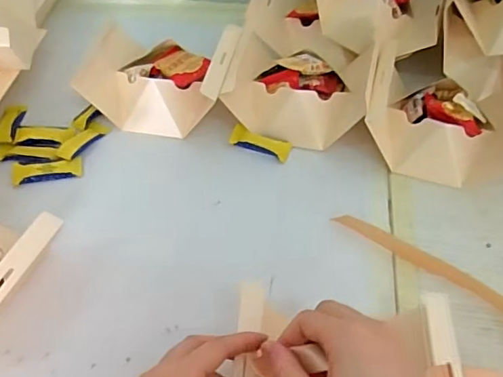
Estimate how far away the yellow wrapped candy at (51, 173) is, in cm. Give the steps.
Edge pixels: (11, 175), (83, 167)
Actual span ≈ 7.4 cm
Apparent span = √((83 − 11)² + (175 − 167)²) = 72 px
Focal length ≈ 510 px
Depth = focal length × actual span / apparent span = 510 × 7.4 / 72 = 52.4 cm
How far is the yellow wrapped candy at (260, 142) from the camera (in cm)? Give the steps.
Edge pixels: (232, 132), (289, 155)
Actual span ≈ 6.6 cm
Apparent span = √((289 − 232)² + (155 − 132)²) = 61 px
Depth = focal length × actual span / apparent span = 510 × 6.6 / 61 = 55.2 cm
